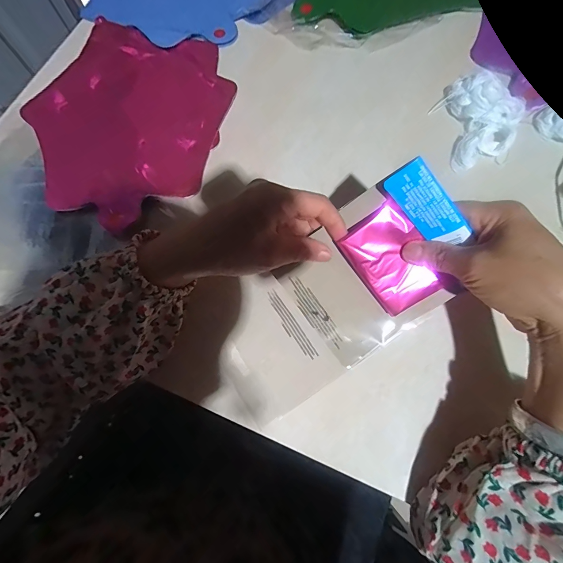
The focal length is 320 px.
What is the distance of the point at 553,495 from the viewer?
0.603 feet

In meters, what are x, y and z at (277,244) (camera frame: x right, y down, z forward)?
(-0.003, -0.027, 0.237)

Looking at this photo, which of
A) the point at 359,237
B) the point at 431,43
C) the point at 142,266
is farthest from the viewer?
the point at 431,43

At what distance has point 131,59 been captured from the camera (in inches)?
16.16

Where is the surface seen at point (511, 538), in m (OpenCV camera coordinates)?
(0.132, 0.148, 0.186)

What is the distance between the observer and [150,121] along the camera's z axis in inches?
14.82

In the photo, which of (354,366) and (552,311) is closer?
(552,311)

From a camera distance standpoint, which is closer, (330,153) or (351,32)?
(330,153)

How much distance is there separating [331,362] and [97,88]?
1.383ft

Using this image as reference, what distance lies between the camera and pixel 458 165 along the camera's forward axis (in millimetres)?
343

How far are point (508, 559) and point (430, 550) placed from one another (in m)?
0.049

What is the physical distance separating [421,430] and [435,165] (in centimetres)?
27.3

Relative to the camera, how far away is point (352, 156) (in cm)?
36.7

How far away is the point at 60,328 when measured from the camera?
23.3 cm

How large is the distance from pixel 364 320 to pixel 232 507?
274mm

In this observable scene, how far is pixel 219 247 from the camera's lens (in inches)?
8.91

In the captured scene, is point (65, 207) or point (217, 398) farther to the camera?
point (65, 207)

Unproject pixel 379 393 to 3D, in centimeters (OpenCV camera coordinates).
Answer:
(8.4, 9.6, 27.7)

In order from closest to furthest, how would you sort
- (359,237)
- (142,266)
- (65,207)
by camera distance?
(142,266) < (359,237) < (65,207)

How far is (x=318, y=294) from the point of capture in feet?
0.953

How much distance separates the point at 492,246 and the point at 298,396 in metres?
0.186

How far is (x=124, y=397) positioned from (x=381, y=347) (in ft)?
1.163

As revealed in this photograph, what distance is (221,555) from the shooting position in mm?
285
